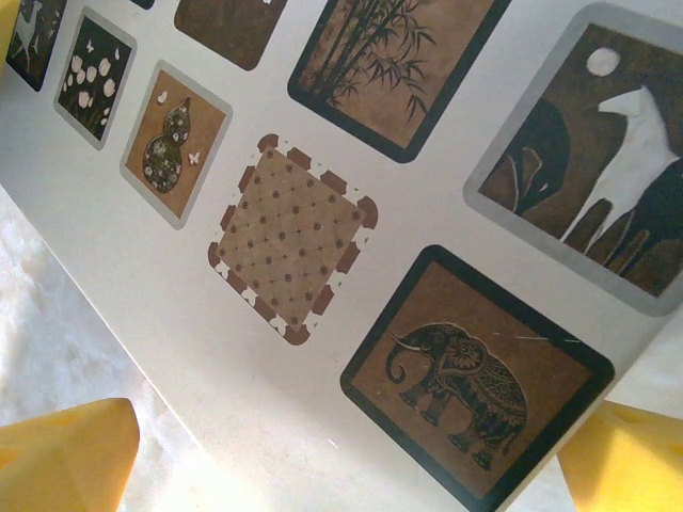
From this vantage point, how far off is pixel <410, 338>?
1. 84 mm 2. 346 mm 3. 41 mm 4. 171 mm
1.

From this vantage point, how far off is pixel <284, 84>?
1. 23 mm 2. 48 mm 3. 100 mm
3.

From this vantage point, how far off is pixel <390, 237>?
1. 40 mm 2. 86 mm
2.

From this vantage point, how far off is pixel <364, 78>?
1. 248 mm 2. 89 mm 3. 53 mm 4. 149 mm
2.

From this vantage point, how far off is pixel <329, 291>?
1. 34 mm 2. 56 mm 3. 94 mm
3.

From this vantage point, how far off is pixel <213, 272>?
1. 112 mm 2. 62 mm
1.

